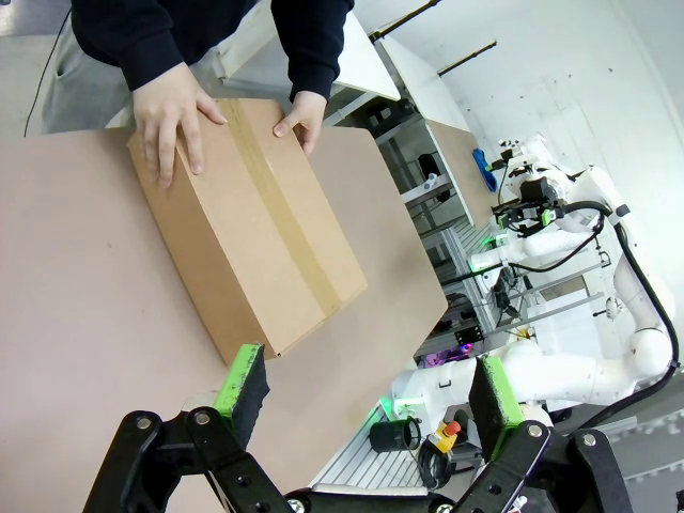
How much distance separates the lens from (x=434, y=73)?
8.154ft

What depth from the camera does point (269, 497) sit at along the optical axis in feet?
0.236

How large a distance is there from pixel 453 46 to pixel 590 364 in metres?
2.680

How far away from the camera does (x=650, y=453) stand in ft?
6.634

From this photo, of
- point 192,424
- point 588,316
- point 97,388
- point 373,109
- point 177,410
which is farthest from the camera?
point 373,109

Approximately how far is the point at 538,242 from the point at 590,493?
1877 millimetres

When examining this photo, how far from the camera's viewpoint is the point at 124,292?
422mm

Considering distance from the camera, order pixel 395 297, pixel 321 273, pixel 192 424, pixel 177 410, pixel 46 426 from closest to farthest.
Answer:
pixel 192 424 < pixel 46 426 < pixel 177 410 < pixel 321 273 < pixel 395 297

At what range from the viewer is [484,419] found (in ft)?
0.384

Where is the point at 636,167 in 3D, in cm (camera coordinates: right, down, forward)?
(219.2, -71.0, 223.7)

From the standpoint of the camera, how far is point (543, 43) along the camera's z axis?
227.4 centimetres

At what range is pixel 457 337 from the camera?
2115mm

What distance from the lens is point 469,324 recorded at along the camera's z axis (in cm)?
206.4

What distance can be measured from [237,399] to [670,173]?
3274mm

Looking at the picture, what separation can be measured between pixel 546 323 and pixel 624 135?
64.49 inches

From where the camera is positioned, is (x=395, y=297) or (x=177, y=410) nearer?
(x=177, y=410)

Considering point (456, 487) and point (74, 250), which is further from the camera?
point (456, 487)

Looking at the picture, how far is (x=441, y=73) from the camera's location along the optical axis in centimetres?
263.0

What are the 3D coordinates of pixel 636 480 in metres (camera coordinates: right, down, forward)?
(2.154, 1.598, 1.904)

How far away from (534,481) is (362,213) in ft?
2.820

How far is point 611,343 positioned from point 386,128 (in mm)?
2563

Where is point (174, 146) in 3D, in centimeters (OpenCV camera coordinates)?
(-19.8, -13.6, 41.3)

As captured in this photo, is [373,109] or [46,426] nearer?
[46,426]
